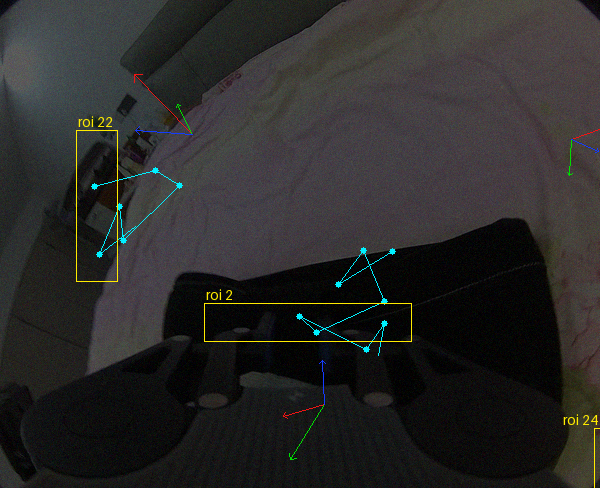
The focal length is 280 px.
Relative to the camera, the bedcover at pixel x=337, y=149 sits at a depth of 33.4 centimeters.
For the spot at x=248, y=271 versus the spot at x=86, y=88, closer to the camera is the spot at x=248, y=271.
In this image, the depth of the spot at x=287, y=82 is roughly 45.8 centimeters.
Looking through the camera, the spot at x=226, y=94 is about 74.7 centimeters away.
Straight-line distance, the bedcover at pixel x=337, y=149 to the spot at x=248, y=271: 19.1 centimeters.
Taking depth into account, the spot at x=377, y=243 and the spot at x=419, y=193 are 6.3 centimeters apart.
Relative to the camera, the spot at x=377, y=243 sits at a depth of 24.6 centimeters.
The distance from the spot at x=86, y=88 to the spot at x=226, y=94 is 132.6 centimeters.
